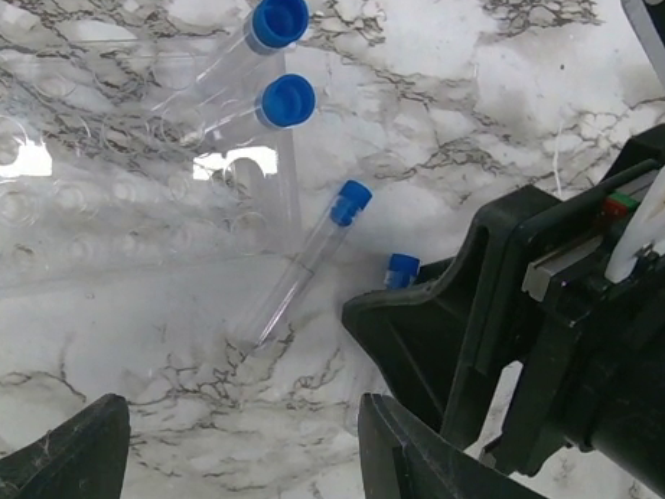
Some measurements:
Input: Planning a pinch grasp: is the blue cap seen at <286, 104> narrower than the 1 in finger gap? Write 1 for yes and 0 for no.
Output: 1
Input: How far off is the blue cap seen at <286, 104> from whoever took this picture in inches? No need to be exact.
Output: About 6 in
